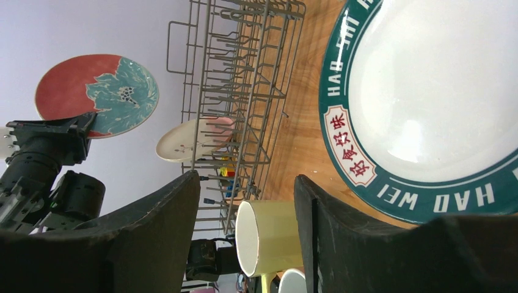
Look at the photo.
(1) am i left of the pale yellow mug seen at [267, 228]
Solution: yes
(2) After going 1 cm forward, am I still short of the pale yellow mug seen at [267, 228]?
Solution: yes
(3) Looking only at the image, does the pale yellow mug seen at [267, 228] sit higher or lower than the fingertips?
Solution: lower
